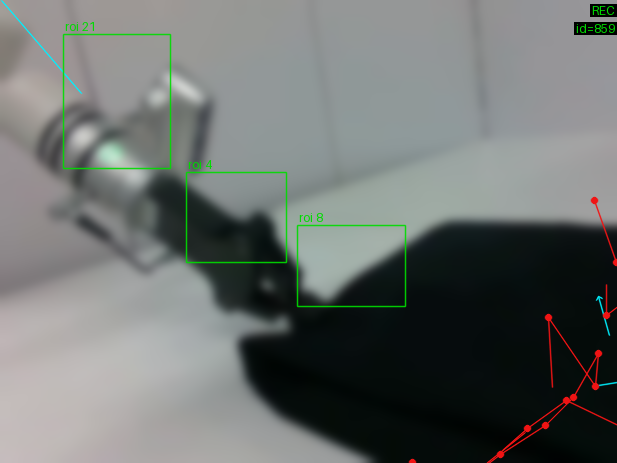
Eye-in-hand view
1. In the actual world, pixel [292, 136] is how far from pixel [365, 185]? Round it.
6 inches
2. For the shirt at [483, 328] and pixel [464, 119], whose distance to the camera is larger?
pixel [464, 119]
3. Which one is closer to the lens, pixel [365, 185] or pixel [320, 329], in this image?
pixel [320, 329]
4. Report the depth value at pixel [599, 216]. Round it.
23 inches
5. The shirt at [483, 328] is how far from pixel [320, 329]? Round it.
4 inches
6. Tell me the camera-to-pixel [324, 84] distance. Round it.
40 inches
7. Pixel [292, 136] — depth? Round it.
39 inches
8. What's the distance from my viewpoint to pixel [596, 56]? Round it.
41 inches
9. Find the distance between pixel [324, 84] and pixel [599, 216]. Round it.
22 inches
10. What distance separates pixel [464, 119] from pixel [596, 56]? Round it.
11 inches
